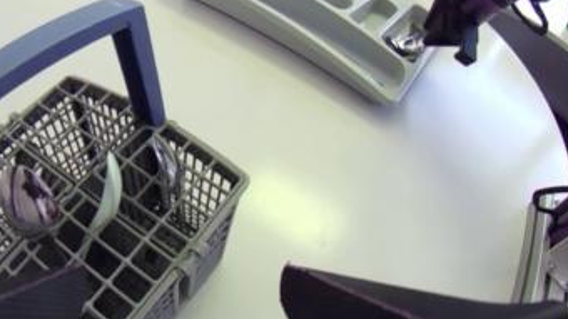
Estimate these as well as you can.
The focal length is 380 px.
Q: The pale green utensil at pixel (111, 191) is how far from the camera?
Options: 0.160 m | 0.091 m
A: 0.160 m
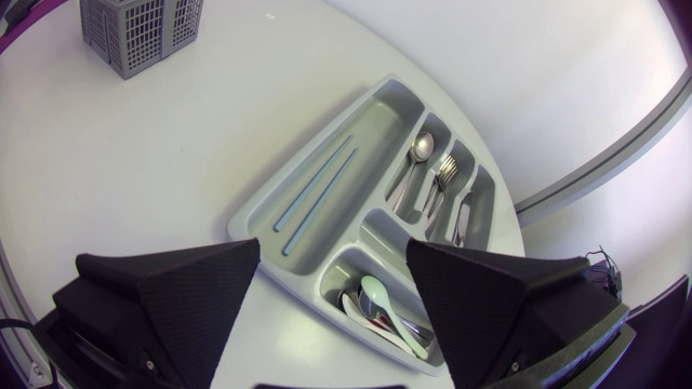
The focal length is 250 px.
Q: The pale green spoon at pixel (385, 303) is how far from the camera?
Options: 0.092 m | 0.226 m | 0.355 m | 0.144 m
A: 0.226 m
